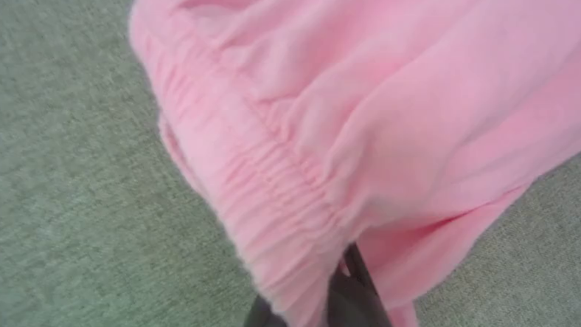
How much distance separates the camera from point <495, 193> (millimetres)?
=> Depth: 126 millimetres.
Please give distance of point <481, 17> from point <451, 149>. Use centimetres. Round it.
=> 5 centimetres or so.
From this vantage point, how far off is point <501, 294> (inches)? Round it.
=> 5 inches or so.
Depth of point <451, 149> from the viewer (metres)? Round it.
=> Maybe 0.12 metres.
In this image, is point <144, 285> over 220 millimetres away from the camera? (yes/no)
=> no
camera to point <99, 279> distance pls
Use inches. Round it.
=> The camera is 4 inches from point <99, 279>.
